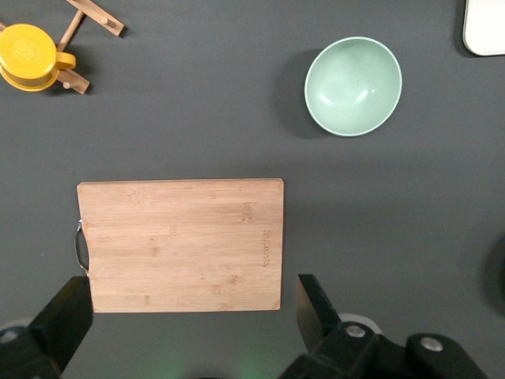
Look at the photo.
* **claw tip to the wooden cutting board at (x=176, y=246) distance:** 43.3 centimeters
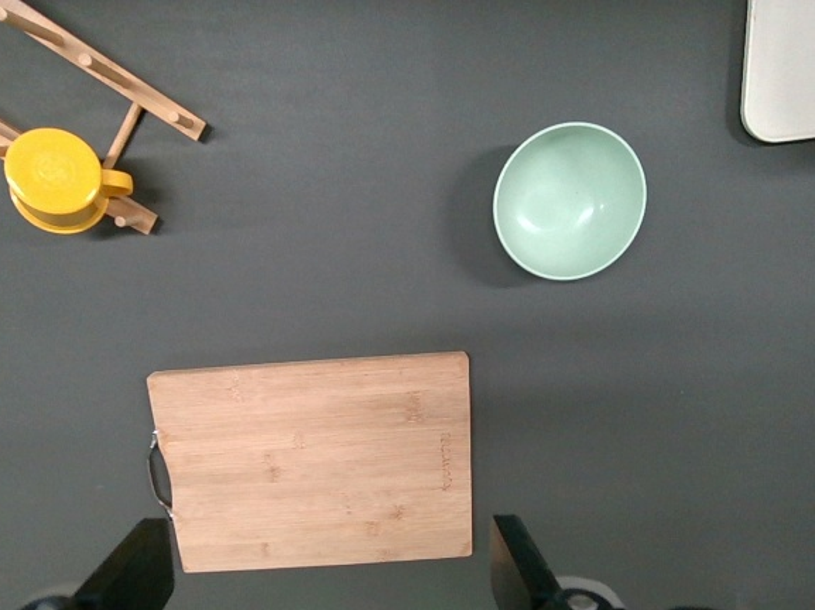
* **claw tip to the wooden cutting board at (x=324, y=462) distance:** 42.6 centimeters
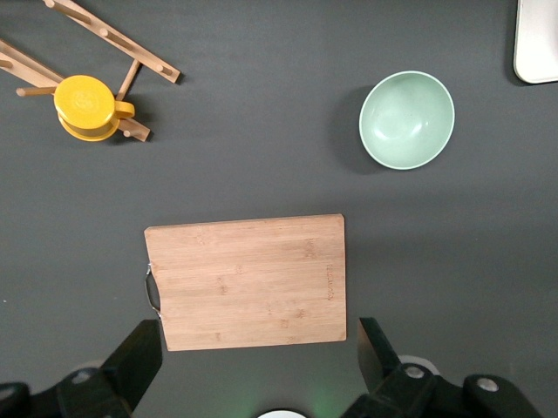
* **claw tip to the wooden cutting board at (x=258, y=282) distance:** 42.3 centimeters
